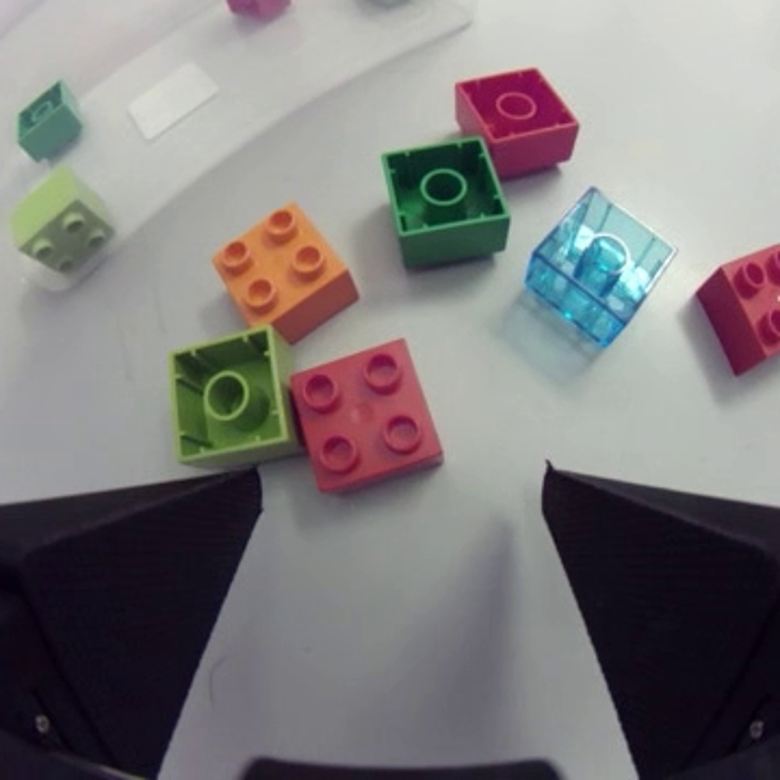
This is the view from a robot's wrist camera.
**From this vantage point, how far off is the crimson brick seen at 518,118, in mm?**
Around 142 millimetres.

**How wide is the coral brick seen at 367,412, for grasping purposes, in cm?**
Around 3 centimetres.

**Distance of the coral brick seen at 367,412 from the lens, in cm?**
Around 12 centimetres.

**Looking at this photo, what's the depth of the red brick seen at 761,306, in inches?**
Around 5 inches.

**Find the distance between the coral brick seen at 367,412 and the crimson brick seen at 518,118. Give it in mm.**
Around 104 millimetres.

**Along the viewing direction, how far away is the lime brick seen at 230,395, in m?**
Around 0.13 metres.

